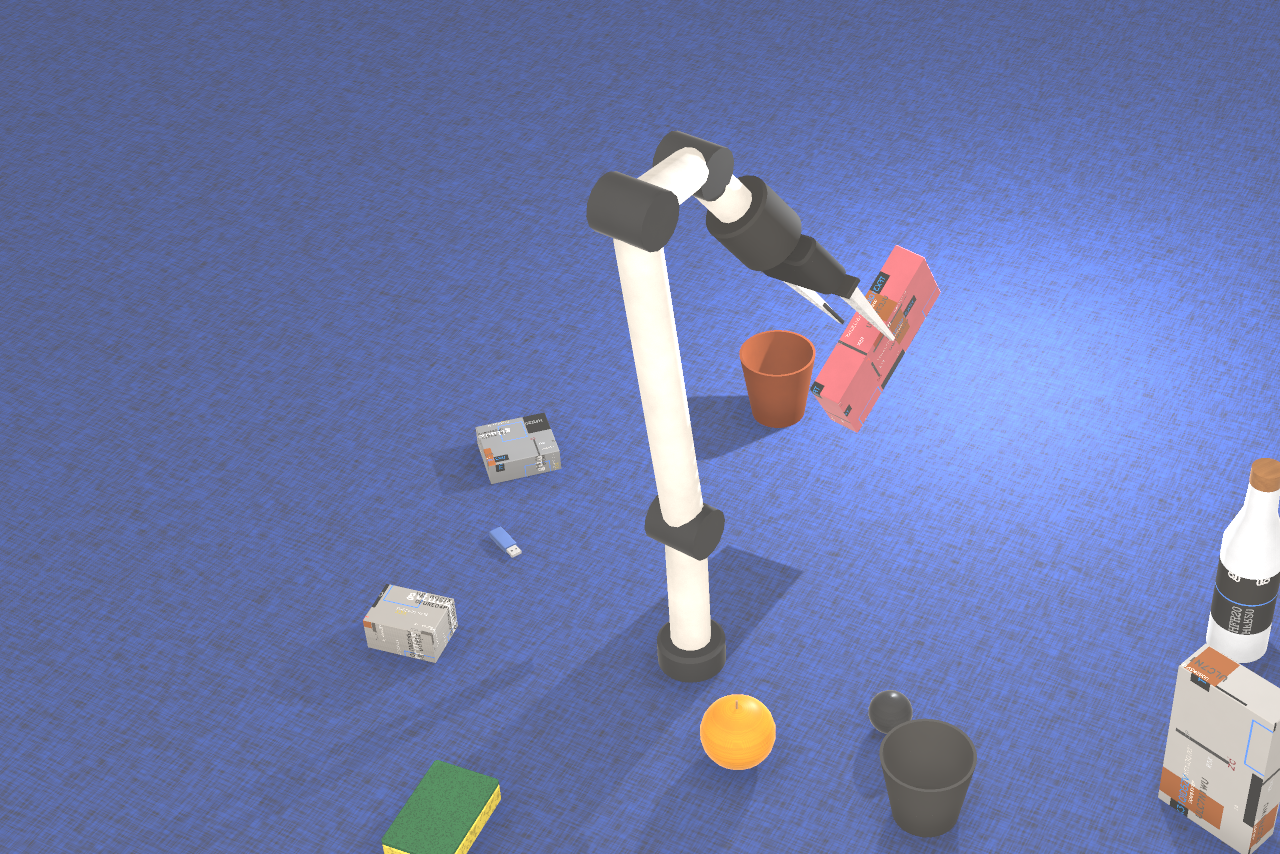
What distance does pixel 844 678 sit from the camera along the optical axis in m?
2.079

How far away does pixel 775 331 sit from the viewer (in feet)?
7.839

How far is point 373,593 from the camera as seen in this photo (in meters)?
2.212

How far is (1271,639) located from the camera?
208.8 cm

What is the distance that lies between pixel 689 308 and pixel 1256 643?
844mm

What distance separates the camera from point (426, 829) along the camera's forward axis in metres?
1.922

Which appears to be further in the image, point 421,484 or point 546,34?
point 546,34

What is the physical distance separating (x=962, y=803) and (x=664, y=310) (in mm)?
541

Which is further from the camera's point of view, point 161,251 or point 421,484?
point 161,251

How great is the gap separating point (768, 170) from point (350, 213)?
0.569 metres

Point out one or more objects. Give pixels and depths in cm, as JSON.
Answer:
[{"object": "plug", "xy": [505, 541], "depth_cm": 225.1}, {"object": "cup", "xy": [927, 767], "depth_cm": 195.0}]

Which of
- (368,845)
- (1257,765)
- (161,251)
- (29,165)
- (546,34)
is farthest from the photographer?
(546,34)

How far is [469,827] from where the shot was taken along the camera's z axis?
1.923 meters

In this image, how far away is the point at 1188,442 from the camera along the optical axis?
2.330 metres

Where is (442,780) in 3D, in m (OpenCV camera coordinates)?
(-0.188, 0.336, 1.967)

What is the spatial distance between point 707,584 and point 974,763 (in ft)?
1.052

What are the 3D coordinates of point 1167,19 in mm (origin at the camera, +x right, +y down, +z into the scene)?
(784, -606, 3073)

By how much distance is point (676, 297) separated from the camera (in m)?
2.598
